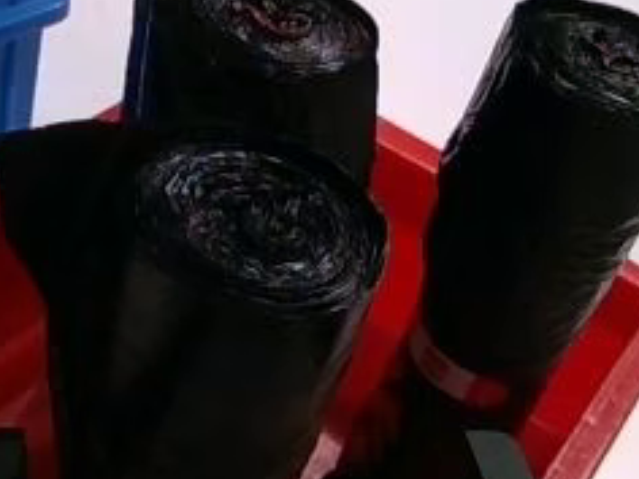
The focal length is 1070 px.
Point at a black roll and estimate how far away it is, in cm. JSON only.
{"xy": [266, 52], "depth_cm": 20.5}
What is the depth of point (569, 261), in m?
0.23
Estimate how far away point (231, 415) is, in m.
0.16
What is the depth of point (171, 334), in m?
0.15
